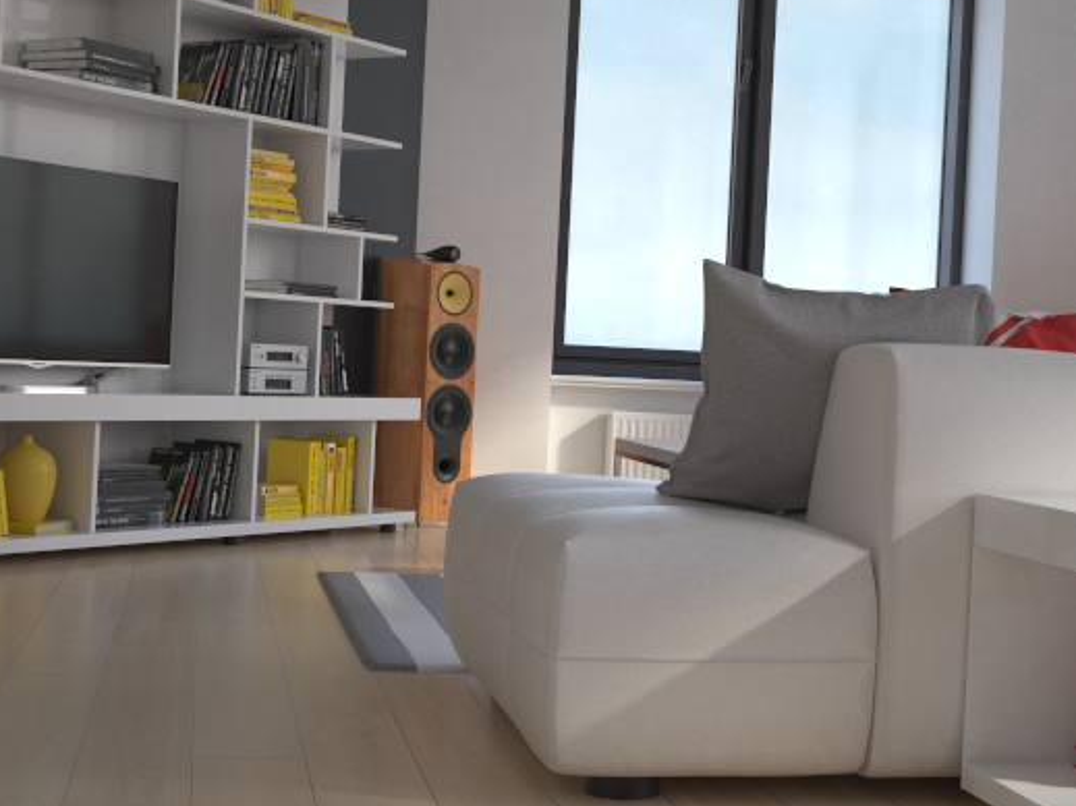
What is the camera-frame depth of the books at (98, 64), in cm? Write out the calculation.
Opposite edges: (23, 47), (158, 74)
Actual size parallel to the image plane ≈ 43.9 cm
Size in the image = √((158 - 23)² + (74 - 47)²) = 138 px
Focal length ≈ 1840 px
Depth = focal length × actual size / size in the image = 1840 × 43.9 / 138 = 585.3 cm
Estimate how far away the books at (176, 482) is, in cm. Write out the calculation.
Opposite edges: (161, 447), (182, 522)
Actual size parallel to the image plane ≈ 25.5 cm
Size in the image = √((182 - 161)² + (522 - 447)²) = 78 px
Depth = focal length × actual size / size in the image = 1840 × 25.5 / 78 = 601.5 cm
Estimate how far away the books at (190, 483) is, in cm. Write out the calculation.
Opposite edges: (198, 443), (185, 522)
Actual size parallel to the image plane ≈ 26.4 cm
Size in the image = √((198 - 185)² + (522 - 443)²) = 80 px
Depth = focal length × actual size / size in the image = 1840 × 26.4 / 80 = 607.2 cm
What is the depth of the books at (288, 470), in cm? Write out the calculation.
Opposite edges: (306, 438), (306, 516)
Actual size parallel to the image plane ≈ 27.8 cm
Size in the image = 516 - 438 = 78 px
Depth = focal length × actual size / size in the image = 1840 × 27.8 / 78 = 655.8 cm
